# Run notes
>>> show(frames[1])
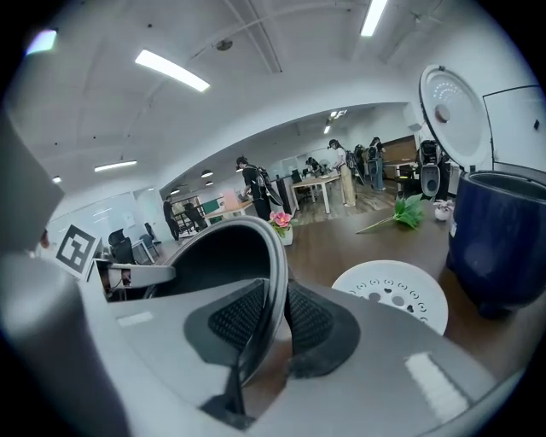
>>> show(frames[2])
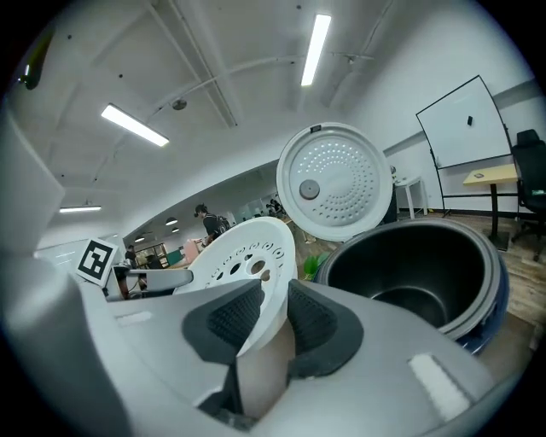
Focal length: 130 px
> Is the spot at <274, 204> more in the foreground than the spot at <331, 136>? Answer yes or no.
No
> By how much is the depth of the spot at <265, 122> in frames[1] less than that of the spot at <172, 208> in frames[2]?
2.0 ft
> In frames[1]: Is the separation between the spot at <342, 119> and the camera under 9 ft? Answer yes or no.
No
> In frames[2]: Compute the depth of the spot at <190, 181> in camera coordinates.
About 9.1 ft
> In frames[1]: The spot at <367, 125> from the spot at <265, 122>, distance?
About 12.3 ft
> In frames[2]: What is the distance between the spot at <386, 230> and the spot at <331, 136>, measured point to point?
About 0.8 ft
